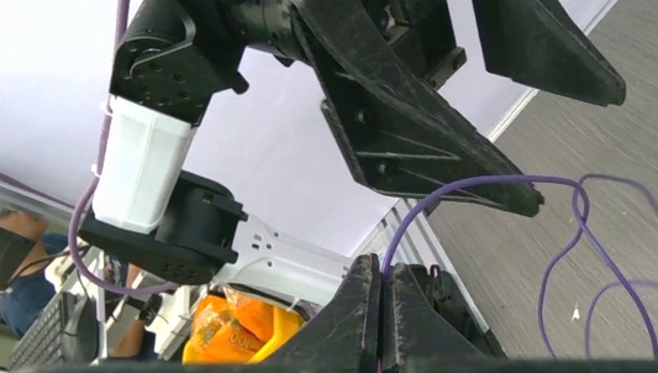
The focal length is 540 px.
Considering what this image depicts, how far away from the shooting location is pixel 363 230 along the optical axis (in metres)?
0.976

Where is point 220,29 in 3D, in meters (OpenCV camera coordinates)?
(-0.059, -0.088, 0.310)

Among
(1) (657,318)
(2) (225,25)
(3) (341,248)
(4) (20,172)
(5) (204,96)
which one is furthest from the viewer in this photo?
(3) (341,248)

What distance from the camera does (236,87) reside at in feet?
1.077

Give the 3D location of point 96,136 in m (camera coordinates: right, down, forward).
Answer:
(-0.317, -0.068, 0.781)

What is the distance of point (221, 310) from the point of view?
109.8cm

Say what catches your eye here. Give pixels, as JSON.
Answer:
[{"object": "wire", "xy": [528, 178]}]

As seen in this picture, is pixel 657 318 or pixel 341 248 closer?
pixel 657 318

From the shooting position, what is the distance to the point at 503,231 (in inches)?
28.11

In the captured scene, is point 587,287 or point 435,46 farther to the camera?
point 587,287

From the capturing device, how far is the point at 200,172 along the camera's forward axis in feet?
2.809

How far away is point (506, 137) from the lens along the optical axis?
0.794m

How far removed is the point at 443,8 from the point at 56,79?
0.620 m

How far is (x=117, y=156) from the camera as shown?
1.356 feet

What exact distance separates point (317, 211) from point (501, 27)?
701 mm

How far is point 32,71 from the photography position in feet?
2.370

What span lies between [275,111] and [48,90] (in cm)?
29.5

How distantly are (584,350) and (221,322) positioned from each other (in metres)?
0.725
